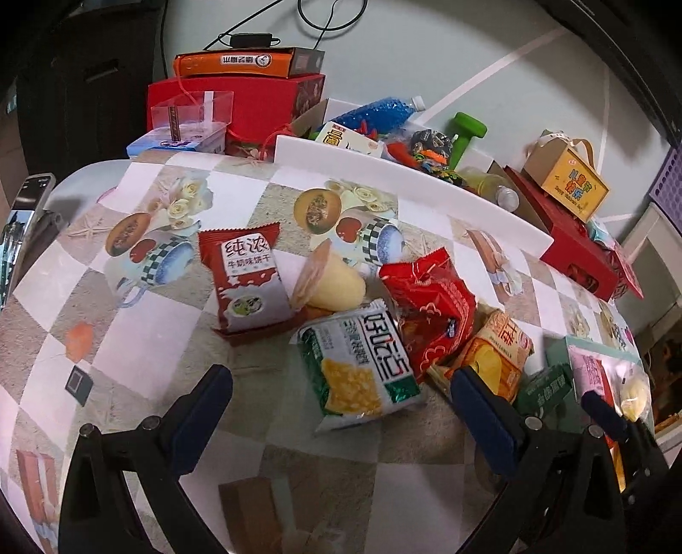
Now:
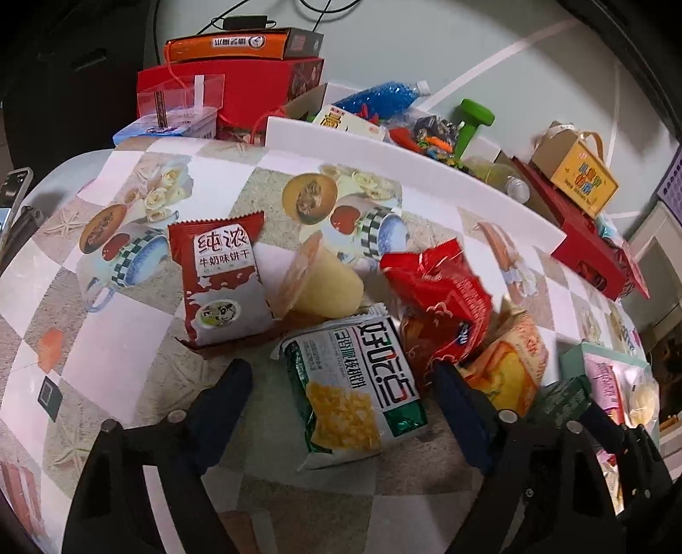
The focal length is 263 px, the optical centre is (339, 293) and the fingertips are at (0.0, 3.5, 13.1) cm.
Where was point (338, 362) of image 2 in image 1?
[346, 343]
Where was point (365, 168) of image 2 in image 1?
[366, 183]
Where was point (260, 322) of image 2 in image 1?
[282, 313]
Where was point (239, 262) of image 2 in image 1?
[262, 265]
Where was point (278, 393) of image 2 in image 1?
[295, 373]
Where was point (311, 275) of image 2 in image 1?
[322, 276]
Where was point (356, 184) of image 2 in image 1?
[357, 198]
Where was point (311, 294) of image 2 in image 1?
[322, 291]
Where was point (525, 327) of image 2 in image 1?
[499, 321]
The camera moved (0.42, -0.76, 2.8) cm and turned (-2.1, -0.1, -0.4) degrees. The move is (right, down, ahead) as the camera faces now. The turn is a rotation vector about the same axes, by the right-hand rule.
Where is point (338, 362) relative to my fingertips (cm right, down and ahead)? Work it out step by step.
In image 1: (346, 343)
Lens distortion: small
With the camera's turn undone = (346, 343) rotated by (2.1, 0.1, 0.4) degrees = (346, 333)
Parallax in y = 333 − 362 = -29 px
Pixels from centre = 333 − 293 = 40 px
Depth = (focal length × move down − pixels from centre × move ahead) / parallax = (263 × (-0.76) − 40 × 2.8) / (-29) = (-199.88 − 112) / (-29) = -311.88 / (-29) = 10.8 cm
Right of the camera = (x − centre x) × depth / focal length = (338 − 339) × 10.8 / 263 = 0.0 cm
Down from the camera = (y − centre y) × depth / focal length = (362 − 293) × 10.8 / 263 = 2.8 cm
From the fingertips = (right, down, depth) − fingertips = (0.0, 2.8, 10.8) − (0.0, 3.5, 13.1) = (0.0, -0.7, -2.3) cm
Would closing now pinch that exact spot? maybe
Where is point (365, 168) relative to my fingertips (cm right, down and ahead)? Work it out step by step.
In image 1: (366, 183)
Lens distortion: small
With the camera's turn undone = (366, 183) rotated by (2.1, 0.1, 0.4) degrees = (368, 172)
Parallax in y = 172 − 168 = 4 px, too small to triangulate
Estimated depth ≈ 24.5 cm
Right of the camera ≈ 2.7 cm
Down from the camera ≈ -12.6 cm
From the fingertips = (right, down, depth) − fingertips = (2.7, -12.6, 24.5) − (0.0, 3.5, 13.1) = (2.7, -16.1, 11.4) cm
Would closing now pinch that exact spot? no
